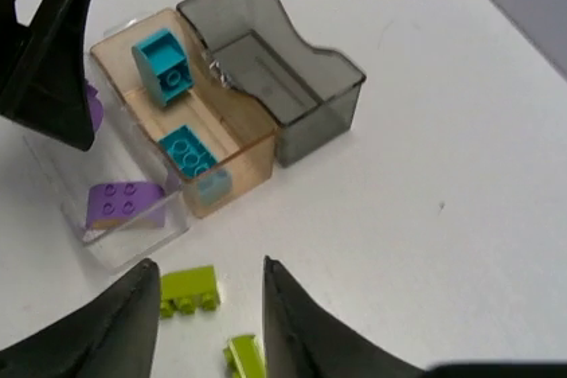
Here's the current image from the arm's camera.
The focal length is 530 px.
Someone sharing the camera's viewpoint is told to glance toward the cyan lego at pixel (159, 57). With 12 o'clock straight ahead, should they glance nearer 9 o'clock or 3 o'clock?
9 o'clock

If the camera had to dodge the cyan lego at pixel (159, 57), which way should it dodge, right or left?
right

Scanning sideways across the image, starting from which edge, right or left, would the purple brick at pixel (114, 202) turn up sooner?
left

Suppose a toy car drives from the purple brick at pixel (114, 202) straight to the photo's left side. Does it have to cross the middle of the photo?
no

